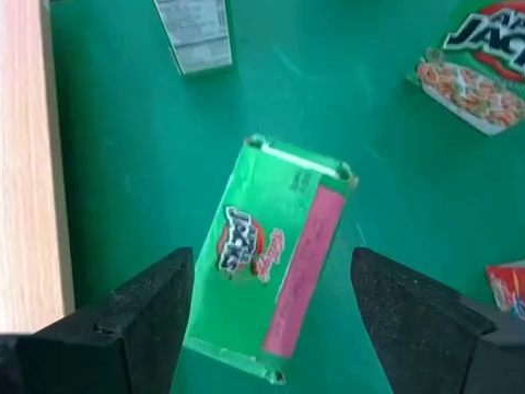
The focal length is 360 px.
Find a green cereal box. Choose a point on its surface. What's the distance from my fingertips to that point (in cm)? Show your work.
Where the fingertips would meet: at (274, 262), depth ~ 11.0 cm
Green cereal box: at (266, 246), depth ~ 12.4 cm
Ahead = object depth - fingertip depth = 12.4 - 11.0 = 1.4 cm
Right of the fingertips ~ -0.1 cm
Down from the fingertips ~ -0.3 cm
Straight-line distance = sqrt(ahead**2 + right**2 + down**2) = sqrt(1.4**2 + (-0.1)**2 + (-0.3)**2) = 1.4 cm
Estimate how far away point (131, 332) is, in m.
0.062
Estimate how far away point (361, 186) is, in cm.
23.8
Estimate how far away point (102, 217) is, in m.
0.244
